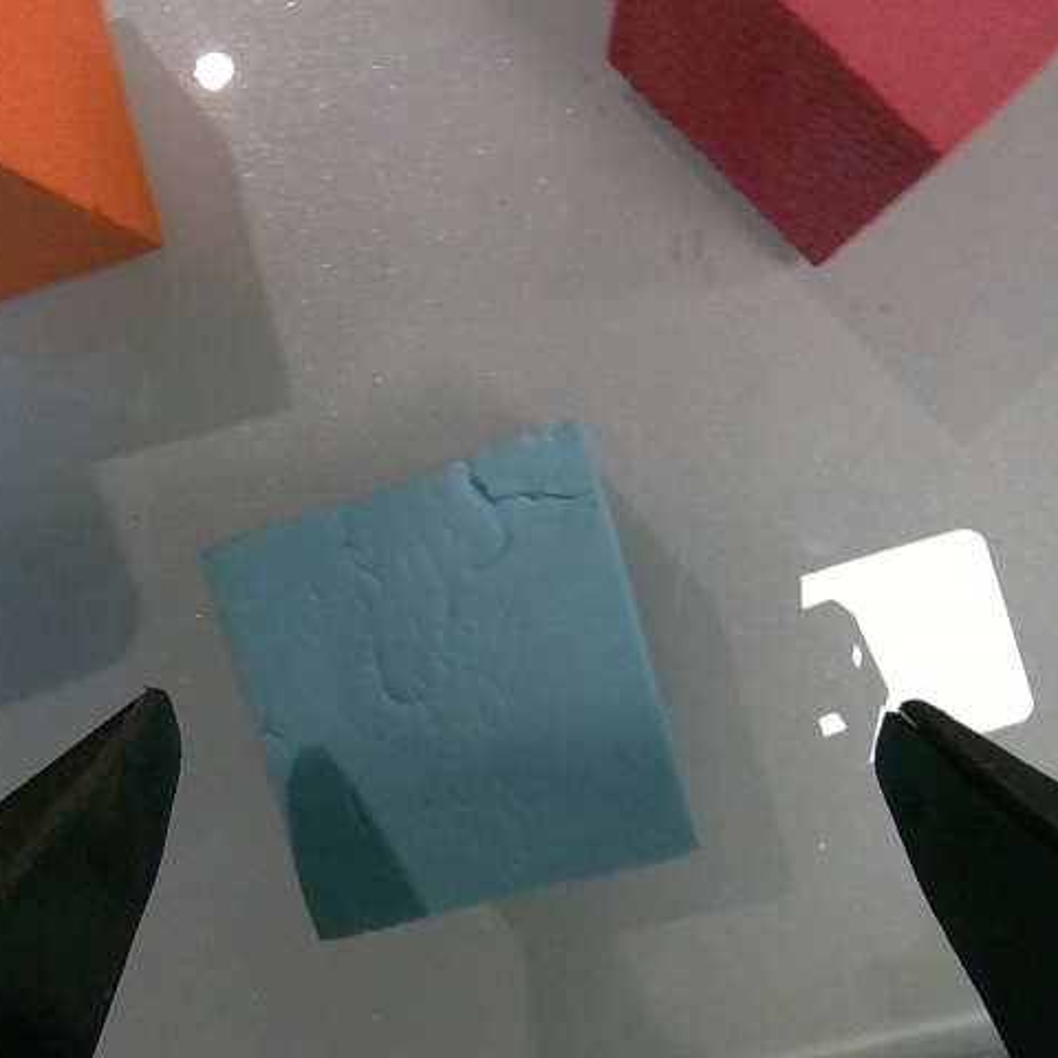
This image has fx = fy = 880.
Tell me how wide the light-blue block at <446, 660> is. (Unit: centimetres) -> 5.6
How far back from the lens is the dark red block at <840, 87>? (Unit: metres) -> 0.120
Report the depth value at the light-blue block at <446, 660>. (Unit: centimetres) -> 12.3
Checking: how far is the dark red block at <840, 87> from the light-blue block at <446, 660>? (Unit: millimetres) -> 96
